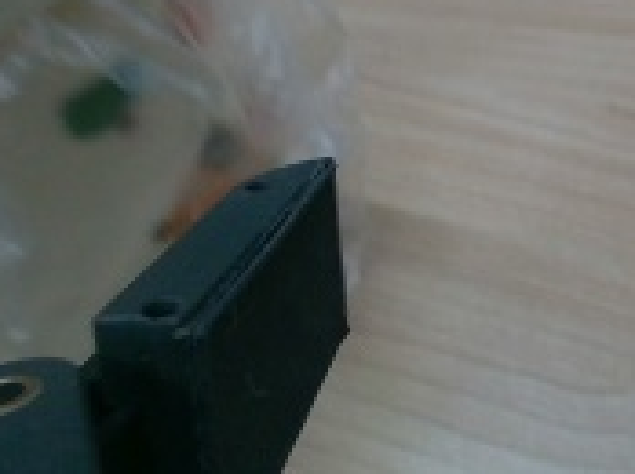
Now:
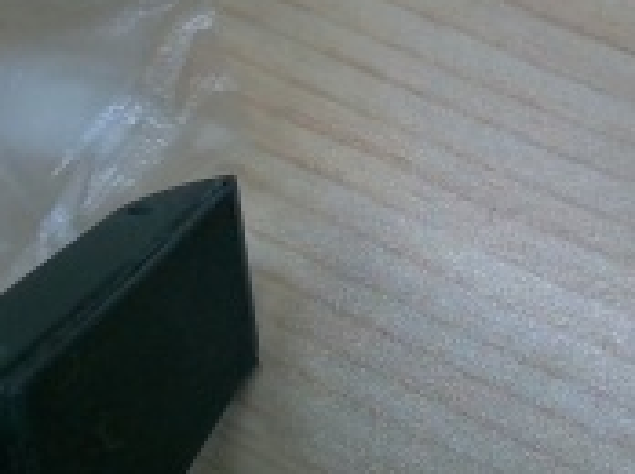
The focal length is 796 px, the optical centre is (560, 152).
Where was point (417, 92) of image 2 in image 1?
out of view
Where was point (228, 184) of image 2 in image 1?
on the gripper
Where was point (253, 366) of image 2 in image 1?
on the gripper
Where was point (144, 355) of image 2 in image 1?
on the gripper
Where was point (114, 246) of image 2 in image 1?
on the gripper
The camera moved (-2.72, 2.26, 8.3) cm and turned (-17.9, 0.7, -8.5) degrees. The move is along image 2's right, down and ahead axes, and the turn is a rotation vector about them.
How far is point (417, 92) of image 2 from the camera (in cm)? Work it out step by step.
In image 1: out of view, so can't triangulate
Estimated depth ≈ 11.4 cm
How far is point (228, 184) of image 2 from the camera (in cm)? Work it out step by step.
In image 1: it moves with the camera, so can't triangulate
Estimated depth ≈ 7.8 cm
